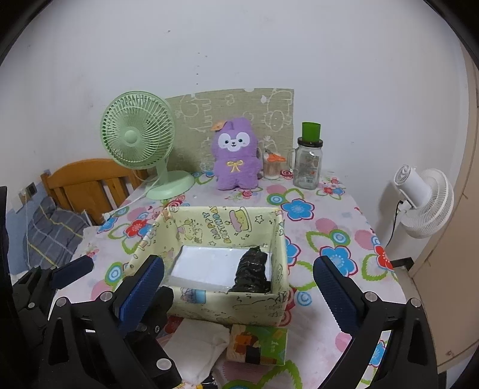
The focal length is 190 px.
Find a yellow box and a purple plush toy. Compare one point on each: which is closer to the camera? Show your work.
Yellow box: pixel (227, 308), depth ≈ 17.7 cm
Purple plush toy: pixel (235, 154), depth ≈ 49.5 cm
Compare the depths: 17.7 < 49.5
Answer: yellow box
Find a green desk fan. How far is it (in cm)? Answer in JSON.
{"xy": [140, 140], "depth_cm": 37.9}
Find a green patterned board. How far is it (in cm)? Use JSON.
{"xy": [239, 110], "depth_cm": 52.9}
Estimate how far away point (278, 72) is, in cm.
44.4
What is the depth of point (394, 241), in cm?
80.0
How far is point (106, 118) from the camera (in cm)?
34.0
